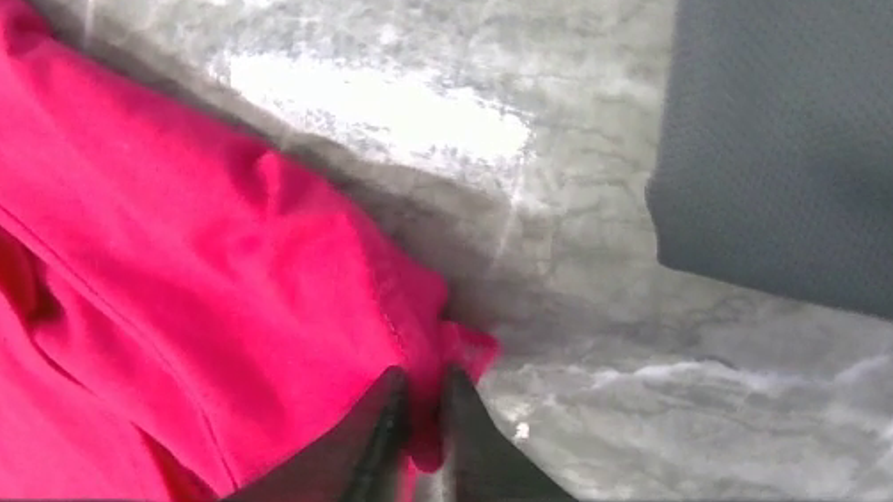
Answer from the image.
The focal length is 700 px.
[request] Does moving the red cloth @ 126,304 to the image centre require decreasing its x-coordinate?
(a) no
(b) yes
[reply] a
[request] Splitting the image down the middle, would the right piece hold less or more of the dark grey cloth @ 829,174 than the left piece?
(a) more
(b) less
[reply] a
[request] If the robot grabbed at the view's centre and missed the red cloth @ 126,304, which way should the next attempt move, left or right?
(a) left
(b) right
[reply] a
